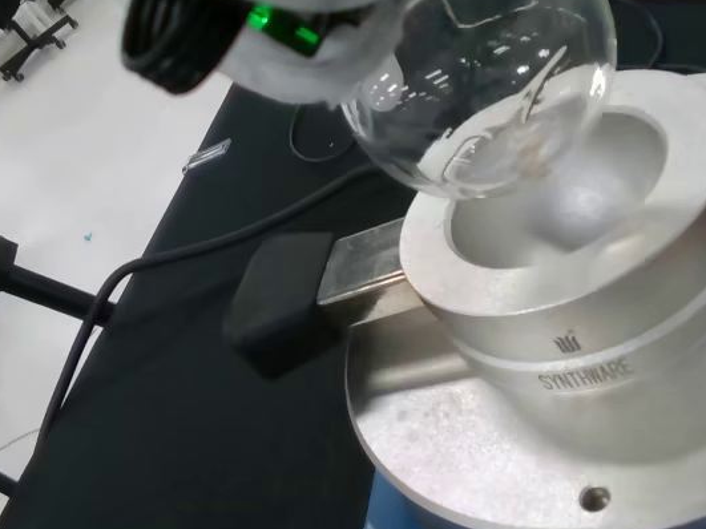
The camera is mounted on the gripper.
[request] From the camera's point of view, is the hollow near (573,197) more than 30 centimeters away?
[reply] no
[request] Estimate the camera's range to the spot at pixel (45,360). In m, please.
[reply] 2.514 meters
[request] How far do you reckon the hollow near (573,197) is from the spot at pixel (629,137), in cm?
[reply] 1.8 centimeters
